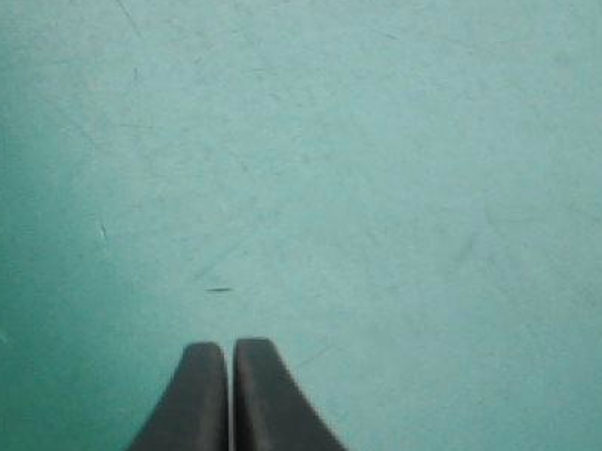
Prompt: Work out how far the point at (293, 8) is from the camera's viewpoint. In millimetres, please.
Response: Approximately 339 mm.

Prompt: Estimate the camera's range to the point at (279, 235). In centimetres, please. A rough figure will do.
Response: Approximately 31 cm.

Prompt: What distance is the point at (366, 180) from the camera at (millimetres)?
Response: Approximately 322 mm.

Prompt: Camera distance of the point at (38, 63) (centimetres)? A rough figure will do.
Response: Approximately 32 cm.

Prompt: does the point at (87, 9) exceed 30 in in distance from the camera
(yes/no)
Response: No.

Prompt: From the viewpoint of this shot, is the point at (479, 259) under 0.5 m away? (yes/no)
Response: Yes.

